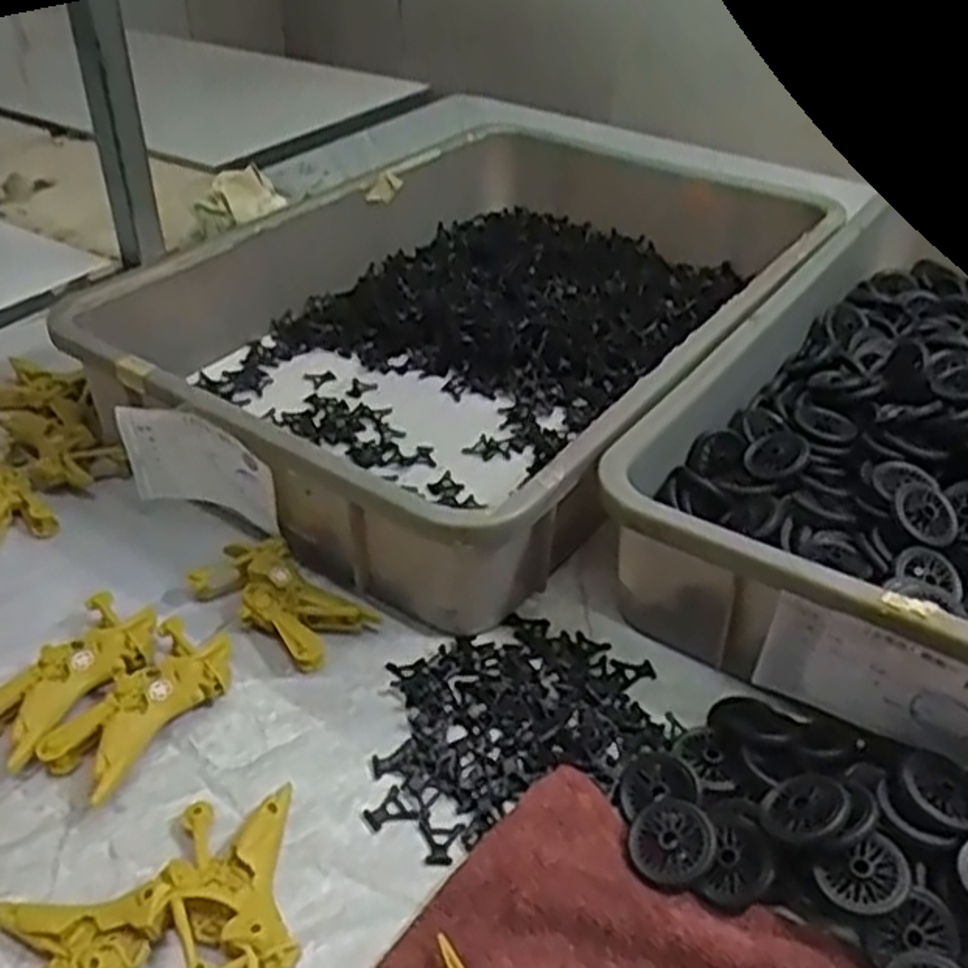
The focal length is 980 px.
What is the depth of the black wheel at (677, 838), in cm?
42.7
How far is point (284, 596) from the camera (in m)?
0.535
